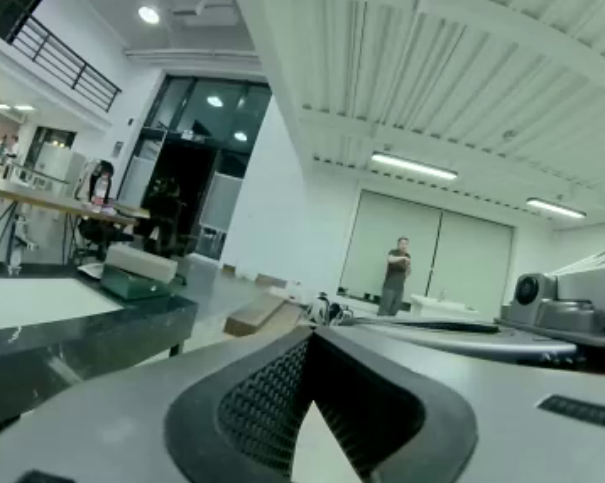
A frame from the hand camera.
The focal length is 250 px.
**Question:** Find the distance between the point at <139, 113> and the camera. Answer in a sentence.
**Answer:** The camera is 17.3ft from the point at <139, 113>.

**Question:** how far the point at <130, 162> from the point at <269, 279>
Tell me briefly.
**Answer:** ~15.0ft

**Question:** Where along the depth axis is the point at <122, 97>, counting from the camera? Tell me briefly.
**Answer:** 17.4ft from the camera.

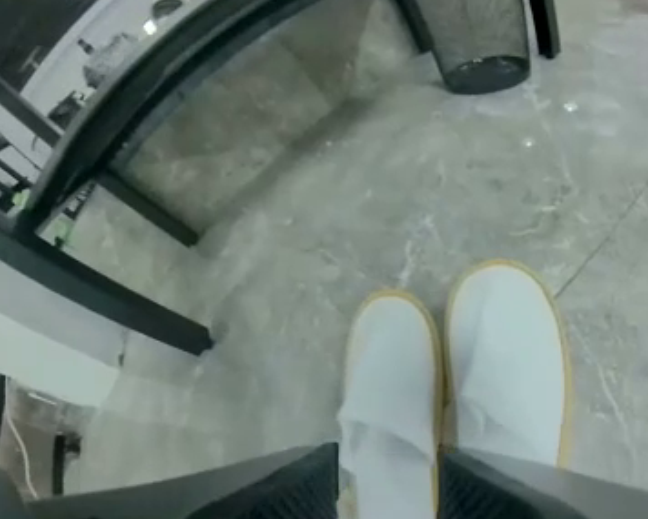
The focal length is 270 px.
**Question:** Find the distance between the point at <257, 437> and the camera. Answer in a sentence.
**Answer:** The camera is 1.0ft from the point at <257, 437>.

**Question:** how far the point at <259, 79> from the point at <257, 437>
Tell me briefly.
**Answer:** ~2.7ft

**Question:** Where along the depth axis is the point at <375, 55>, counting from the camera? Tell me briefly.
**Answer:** 2.5ft from the camera.

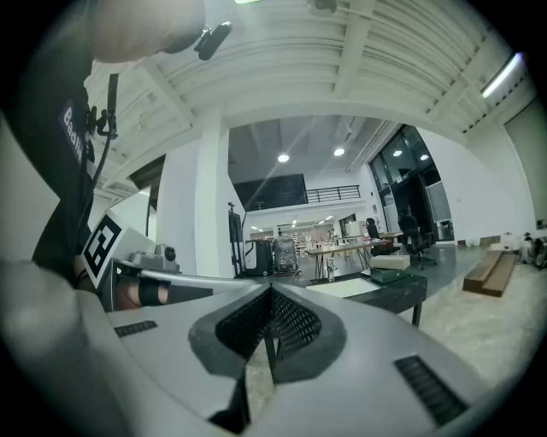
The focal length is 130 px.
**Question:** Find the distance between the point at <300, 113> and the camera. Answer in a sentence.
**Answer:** The camera is 4.2ft from the point at <300, 113>.

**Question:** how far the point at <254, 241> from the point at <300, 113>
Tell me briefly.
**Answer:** ~10.4ft

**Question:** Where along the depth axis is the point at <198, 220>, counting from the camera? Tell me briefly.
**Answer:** 3.3ft from the camera.

